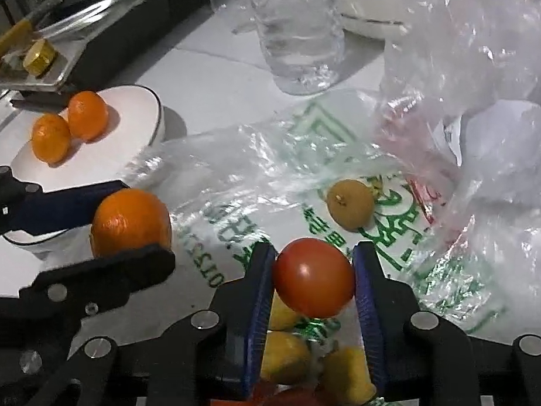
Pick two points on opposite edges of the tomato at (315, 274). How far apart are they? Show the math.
True size ≈ 2.5 cm
Edges: (297, 313), (331, 244)
Size in pixels = √((331 − 297)² + (313 − 244)²) = 77 px
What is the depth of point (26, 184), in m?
0.125
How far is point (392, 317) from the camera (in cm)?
8.1
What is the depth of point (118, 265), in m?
0.107
